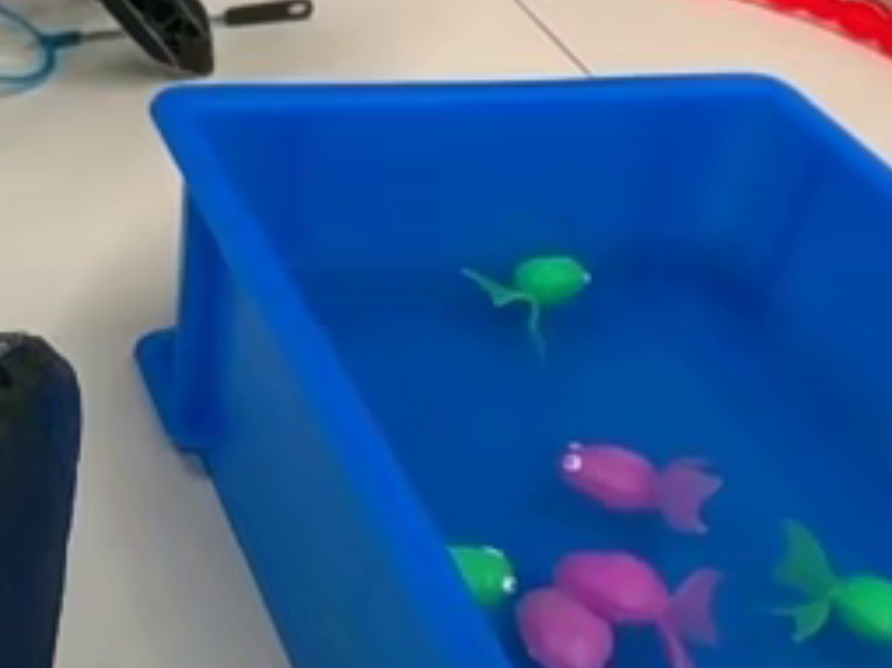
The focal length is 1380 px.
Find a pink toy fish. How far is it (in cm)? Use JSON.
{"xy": [610, 477], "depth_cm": 33.6}
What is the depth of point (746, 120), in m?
0.409
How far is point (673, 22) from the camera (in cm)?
68.2
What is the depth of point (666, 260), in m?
0.425
